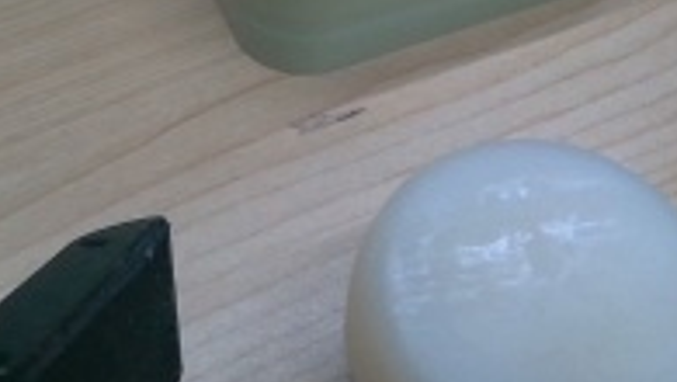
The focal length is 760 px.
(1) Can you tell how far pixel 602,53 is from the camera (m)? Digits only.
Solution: 0.206
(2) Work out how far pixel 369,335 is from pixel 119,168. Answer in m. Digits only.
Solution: 0.086
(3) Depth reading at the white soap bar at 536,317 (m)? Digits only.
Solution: 0.118
